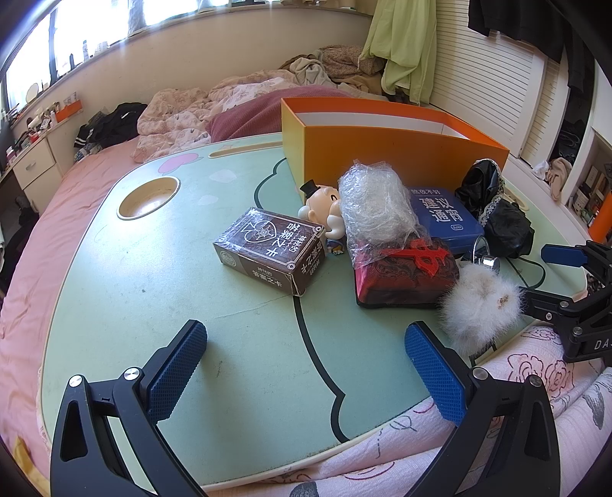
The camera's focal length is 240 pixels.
(1) Camera distance of the brown card box at (268, 249)? Tell me briefly.
Solution: 12.8 cm or so.
(2) Which is farther away in this picture, the green lap table at (153, 287) or the orange box at (402, 142)? Tell me briefly.
Solution: the orange box
(3) what is distance of the spot at (419, 345) to the camera
Tell me briefly.
Solution: Estimated at 9.1 cm.
(4) i need the depth for the red-and-black pouch at (406, 275)
Tell me briefly.
Solution: Close to 11.5 cm.
(5) Range to the small doll at (325, 207)? Tell me briefly.
Solution: About 14.4 cm from the camera.
(6) Distance of the spot at (269, 248) from the lens? Tell me briefly.
Solution: Somewhere near 12.8 cm.
